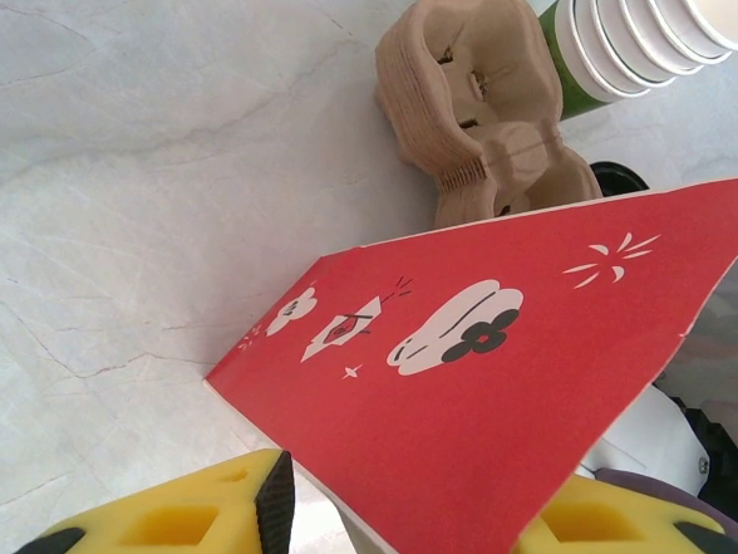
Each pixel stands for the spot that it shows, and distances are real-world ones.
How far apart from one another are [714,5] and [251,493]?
323 millimetres

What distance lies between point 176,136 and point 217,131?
2.5 cm

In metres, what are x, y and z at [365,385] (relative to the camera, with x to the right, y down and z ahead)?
(-0.001, 0.027, 0.123)

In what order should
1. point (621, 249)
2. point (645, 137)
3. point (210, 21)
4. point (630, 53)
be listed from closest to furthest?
point (621, 249), point (630, 53), point (210, 21), point (645, 137)

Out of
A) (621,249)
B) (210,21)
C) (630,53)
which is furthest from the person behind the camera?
(210,21)

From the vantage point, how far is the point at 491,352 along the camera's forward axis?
0.316 feet

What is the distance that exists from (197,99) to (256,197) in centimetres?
6.9

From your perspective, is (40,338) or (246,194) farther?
(246,194)

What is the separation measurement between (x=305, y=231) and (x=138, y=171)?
106 millimetres

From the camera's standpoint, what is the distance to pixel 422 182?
37.3 centimetres

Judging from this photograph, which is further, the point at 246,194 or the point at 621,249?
the point at 246,194

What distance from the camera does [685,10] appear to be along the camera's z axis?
25.1cm

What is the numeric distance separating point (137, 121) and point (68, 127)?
36 mm

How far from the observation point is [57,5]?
27.9cm

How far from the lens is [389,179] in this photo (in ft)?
1.185

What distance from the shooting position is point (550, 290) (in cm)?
10.0

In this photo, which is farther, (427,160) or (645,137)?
(645,137)

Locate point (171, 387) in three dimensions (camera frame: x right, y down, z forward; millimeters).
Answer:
(-115, 64, 285)

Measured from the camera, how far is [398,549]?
0.072m

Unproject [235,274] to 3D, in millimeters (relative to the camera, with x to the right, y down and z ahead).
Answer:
(-83, -1, 307)

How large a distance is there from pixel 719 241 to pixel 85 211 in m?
0.292

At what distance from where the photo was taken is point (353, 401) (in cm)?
12.0

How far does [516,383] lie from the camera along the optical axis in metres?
0.084
